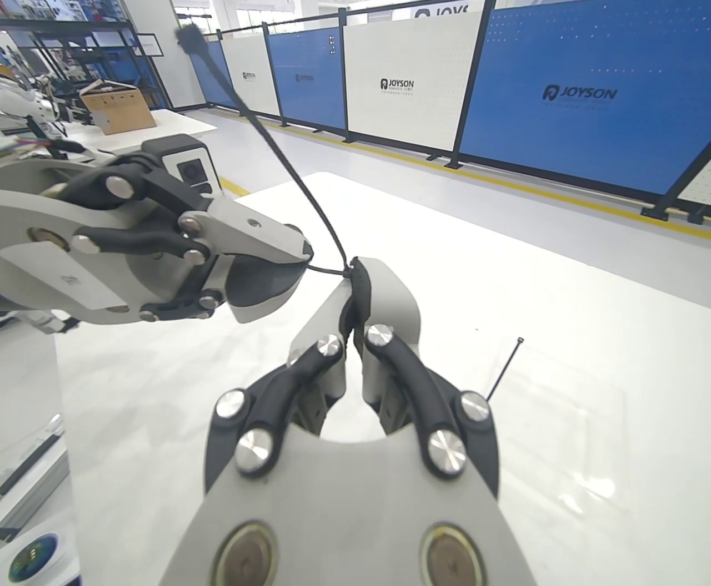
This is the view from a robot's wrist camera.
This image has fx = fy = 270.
How much distance separates the camera from the point at column 646, row 45?
(A) 133 centimeters
(B) 200 centimeters

A

Which one is more distant from the lens: the point at column 410, row 146 or the point at column 113, row 403?
(A) the point at column 113, row 403
(B) the point at column 410, row 146

B

Checking: how far is the point at column 159, row 341 from my camera right now?
(A) 198 centimeters
(B) 29 centimeters
(C) 104 centimeters
(D) 55 centimeters

B

Distance from camera: which is greater, the point at column 345, row 15 or the point at column 632, row 156?
(A) the point at column 632, row 156
(B) the point at column 345, row 15

B

